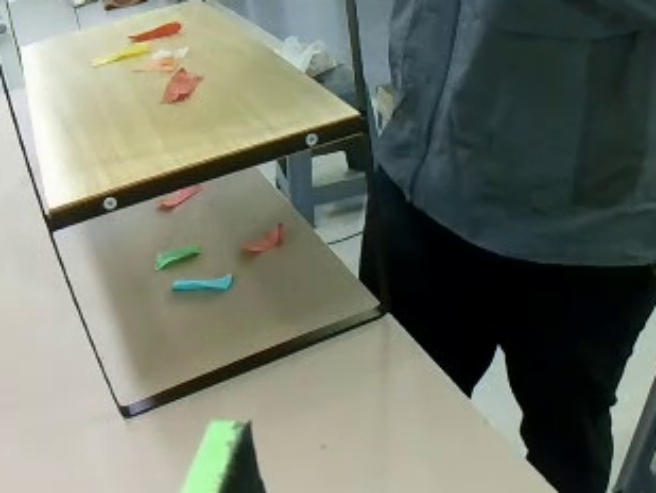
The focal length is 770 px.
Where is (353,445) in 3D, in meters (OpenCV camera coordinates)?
(0.014, 0.123, 0.464)

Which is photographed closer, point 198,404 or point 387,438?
point 387,438

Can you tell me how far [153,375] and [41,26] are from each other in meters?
4.609

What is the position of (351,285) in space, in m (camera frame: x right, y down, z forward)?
(0.018, 0.031, 0.605)

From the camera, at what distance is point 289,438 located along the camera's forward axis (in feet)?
1.555

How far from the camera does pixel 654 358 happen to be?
1.558 m

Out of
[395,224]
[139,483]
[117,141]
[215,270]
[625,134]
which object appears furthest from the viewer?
[395,224]

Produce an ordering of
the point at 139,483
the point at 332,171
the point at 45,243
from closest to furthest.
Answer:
the point at 139,483 → the point at 45,243 → the point at 332,171

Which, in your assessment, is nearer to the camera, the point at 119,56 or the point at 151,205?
the point at 119,56

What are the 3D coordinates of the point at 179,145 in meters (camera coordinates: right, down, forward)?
(-0.094, -0.062, 0.473)

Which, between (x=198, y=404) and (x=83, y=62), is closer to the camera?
(x=198, y=404)

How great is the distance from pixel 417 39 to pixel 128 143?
0.308 metres

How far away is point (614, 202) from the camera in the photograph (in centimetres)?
59.7

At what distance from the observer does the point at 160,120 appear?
1.675 feet

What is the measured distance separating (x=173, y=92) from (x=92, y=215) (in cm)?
15.1

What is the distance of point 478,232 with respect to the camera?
0.667 metres

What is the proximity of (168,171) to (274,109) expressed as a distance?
9.5 cm

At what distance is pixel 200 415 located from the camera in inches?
19.77

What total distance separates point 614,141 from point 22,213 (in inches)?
23.41

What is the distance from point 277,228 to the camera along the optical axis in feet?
2.285

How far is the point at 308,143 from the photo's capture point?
47.4cm

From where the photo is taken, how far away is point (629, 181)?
0.584 metres

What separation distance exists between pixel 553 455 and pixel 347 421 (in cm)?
47.2
